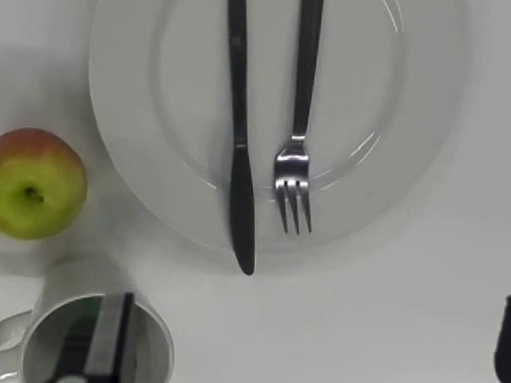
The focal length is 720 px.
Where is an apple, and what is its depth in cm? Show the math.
Position in the image: (30, 184)
Edges: (29, 128), (29, 240)
Size in pixels = 240 − 128 = 112 px
Actual size ≈ 6.4 cm
Distance = focal length × actual size / size in pixels = 720 × 6.4 / 112 = 41.1 cm
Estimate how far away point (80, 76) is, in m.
0.445
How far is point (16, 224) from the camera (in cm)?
40.6
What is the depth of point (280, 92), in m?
0.472
